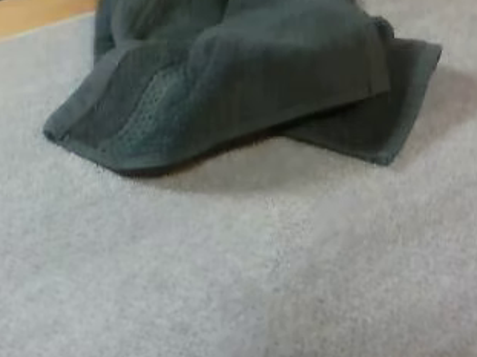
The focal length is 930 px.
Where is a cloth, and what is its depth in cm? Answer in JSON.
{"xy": [213, 57], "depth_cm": 59.2}
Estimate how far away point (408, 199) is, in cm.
59.9
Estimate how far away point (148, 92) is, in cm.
62.5
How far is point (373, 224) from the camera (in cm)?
58.3
